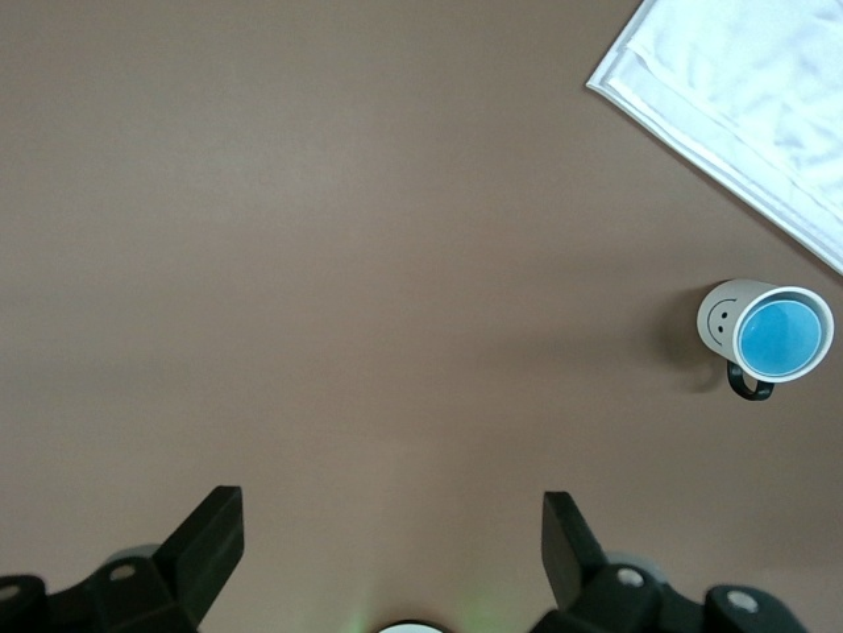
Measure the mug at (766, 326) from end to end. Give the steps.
Real size ~ 11.1 cm
Opposite edges: (737, 279), (798, 376)
Size in the image = sqrt((798 - 737)**2 + (376 - 279)**2) = 115 px
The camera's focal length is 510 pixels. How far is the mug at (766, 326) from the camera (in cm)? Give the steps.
Depth = focal length * real size / size in the image = 510 * 11.1 / 115 = 49.2 cm
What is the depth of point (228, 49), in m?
0.53
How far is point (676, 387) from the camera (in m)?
0.59
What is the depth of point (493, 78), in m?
0.53
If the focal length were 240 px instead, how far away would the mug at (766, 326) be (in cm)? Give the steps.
Depth = focal length * real size / size in the image = 240 * 11.1 / 115 = 23.2 cm
